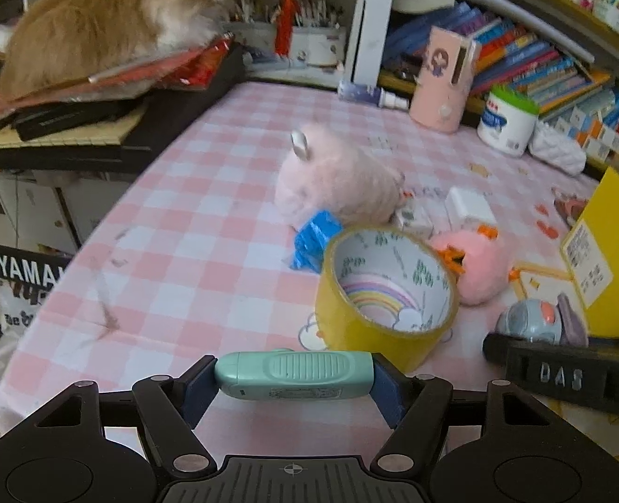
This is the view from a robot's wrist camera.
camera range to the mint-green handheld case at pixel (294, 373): 12.7 centimeters
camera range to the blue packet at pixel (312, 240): 22.1 centimeters
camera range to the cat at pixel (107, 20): 36.3 centimeters
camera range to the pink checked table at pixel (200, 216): 27.7 centimeters
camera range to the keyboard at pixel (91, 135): 34.8 centimeters
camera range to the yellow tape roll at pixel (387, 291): 24.3 centimeters
